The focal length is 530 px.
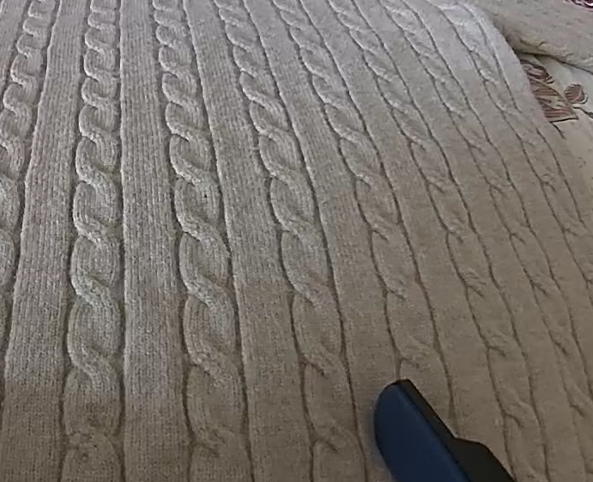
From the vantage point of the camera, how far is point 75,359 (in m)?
0.106

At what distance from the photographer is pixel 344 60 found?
7.99 inches

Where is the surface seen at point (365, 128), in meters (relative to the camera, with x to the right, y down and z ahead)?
(0.024, -0.038, 0.178)

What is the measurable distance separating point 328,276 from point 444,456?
0.059 metres

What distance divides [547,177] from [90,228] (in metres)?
0.158

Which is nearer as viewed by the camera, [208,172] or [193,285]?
[193,285]

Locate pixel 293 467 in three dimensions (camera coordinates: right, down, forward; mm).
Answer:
(1, 46, 102)

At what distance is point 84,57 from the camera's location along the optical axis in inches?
6.96

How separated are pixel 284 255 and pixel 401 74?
108 mm

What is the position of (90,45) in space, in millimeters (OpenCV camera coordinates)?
(-76, -76, 184)

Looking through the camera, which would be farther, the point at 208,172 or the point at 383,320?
the point at 208,172

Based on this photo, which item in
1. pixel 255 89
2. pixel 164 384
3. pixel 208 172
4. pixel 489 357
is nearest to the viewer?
pixel 164 384

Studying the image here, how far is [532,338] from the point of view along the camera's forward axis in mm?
134

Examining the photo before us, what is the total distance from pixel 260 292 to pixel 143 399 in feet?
0.125

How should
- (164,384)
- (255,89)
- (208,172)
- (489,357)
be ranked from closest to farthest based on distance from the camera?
(164,384)
(489,357)
(208,172)
(255,89)

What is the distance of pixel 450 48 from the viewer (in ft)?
0.717

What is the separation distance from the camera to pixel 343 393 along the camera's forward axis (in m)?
0.114

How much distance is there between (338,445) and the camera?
10.7 cm

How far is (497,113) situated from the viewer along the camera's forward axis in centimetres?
19.8

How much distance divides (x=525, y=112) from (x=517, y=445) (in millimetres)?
138

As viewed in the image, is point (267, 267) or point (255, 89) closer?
point (267, 267)

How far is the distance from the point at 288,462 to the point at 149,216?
7.2 cm

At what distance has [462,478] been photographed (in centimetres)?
7.9
